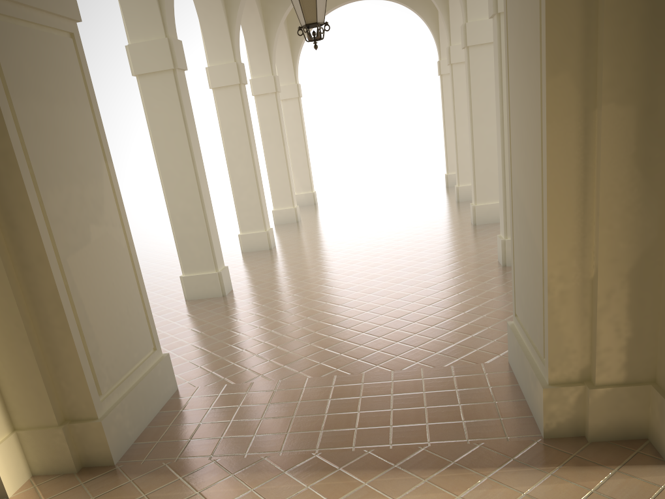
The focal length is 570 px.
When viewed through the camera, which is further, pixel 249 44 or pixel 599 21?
pixel 249 44

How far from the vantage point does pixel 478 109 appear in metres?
12.4

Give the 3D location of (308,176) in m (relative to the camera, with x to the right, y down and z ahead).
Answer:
(-0.85, -2.51, 20.82)

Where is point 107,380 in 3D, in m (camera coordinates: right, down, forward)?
(-1.95, 1.12, 4.83)

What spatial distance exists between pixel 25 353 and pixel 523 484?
12.7 ft

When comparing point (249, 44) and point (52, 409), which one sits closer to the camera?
point (52, 409)

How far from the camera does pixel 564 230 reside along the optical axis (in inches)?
153

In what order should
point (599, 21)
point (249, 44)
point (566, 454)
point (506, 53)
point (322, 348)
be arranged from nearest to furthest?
point (599, 21) < point (566, 454) < point (506, 53) < point (322, 348) < point (249, 44)

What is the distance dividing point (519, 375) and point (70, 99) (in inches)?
178

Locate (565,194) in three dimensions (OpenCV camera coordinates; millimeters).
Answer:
(1523, -348, 3842)

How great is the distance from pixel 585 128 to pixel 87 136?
4.00m

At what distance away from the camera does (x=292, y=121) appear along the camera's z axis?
20.5 m

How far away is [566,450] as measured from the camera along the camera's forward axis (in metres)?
3.96

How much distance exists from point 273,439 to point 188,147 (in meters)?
5.89

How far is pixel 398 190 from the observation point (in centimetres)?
2154

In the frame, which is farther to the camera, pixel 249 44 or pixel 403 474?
pixel 249 44

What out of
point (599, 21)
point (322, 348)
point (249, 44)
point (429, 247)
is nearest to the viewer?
point (599, 21)

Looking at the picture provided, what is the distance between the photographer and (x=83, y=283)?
4.75 metres

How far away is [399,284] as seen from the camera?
8978mm

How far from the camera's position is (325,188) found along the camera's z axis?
1035 inches

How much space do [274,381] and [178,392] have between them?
41.4 inches

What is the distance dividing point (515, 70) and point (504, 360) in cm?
267

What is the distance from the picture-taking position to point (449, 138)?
20046mm
